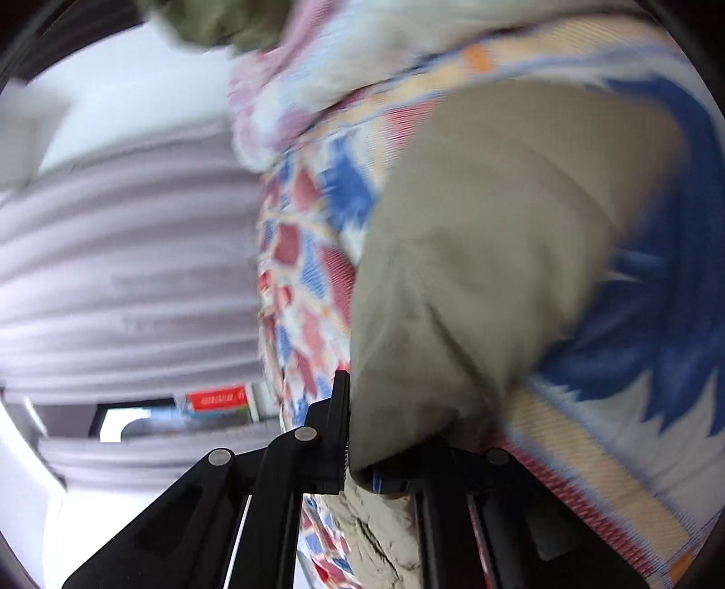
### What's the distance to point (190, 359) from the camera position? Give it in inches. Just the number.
37.4

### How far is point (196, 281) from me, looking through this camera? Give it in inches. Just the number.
34.4

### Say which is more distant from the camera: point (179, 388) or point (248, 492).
point (179, 388)

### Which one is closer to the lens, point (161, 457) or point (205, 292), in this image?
point (205, 292)

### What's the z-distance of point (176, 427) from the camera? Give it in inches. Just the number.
50.3

